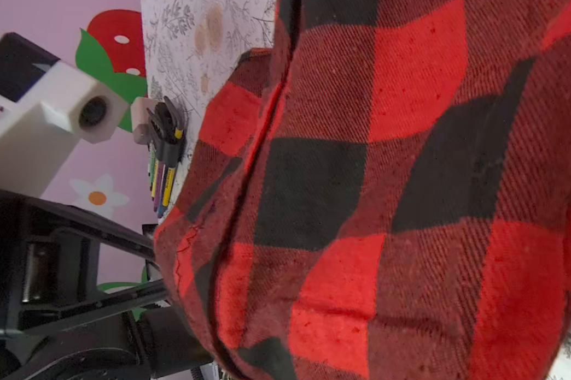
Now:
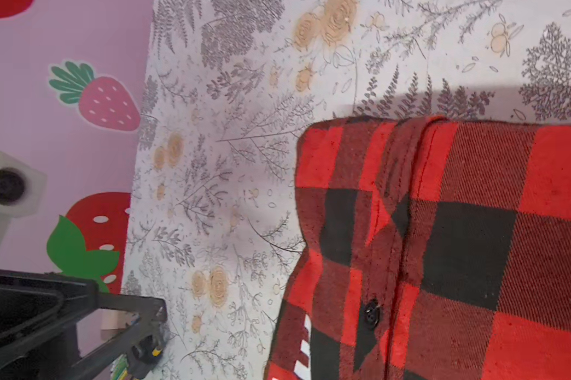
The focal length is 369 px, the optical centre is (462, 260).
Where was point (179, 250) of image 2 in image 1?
[181, 19]
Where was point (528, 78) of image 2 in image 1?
out of view
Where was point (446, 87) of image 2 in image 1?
out of view
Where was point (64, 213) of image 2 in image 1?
[85, 28]
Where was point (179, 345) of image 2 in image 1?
[195, 118]
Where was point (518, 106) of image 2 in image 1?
out of view
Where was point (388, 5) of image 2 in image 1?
out of view
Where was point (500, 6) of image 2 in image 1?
out of view
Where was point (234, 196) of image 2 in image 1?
out of view
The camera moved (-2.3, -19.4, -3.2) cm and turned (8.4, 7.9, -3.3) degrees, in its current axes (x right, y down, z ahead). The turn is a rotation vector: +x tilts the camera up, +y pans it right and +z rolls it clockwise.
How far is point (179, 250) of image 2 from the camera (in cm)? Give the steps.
Match in image 1: (181, 19)
Lens distortion: small, but non-square pixels can throw off triangulation
Depth ≈ 41.6 cm
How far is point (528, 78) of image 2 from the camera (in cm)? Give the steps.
Match in image 1: out of view, so can't triangulate
Depth ≈ 20.8 cm
